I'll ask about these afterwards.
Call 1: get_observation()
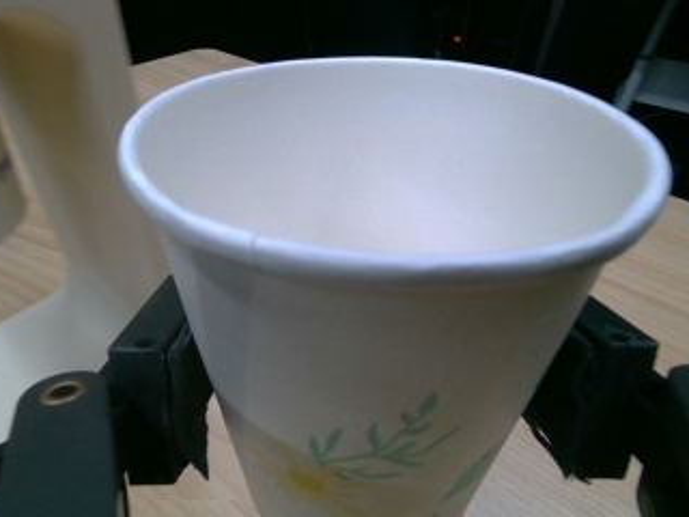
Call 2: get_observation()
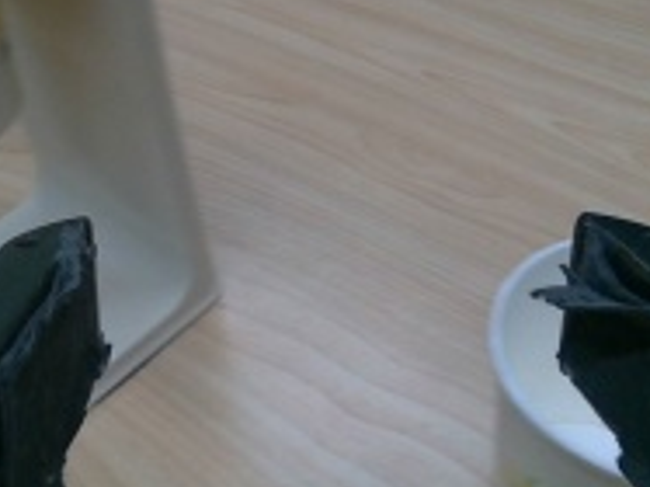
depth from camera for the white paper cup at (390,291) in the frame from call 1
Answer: around 4.0 centimetres
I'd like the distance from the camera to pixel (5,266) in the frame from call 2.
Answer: around 8.3 centimetres
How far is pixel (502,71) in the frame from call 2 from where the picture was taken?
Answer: around 40.6 centimetres
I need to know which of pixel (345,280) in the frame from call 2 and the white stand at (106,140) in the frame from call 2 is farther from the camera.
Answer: pixel (345,280) in the frame from call 2
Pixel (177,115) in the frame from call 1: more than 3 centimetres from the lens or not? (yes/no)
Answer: yes
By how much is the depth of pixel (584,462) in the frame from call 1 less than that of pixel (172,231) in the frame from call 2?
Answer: 20.1 centimetres
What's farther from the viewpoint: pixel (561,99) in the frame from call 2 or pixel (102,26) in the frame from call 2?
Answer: pixel (561,99) in the frame from call 2
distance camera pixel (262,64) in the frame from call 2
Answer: around 42.3 centimetres
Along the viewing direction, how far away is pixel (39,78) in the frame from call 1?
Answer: around 14.0 centimetres
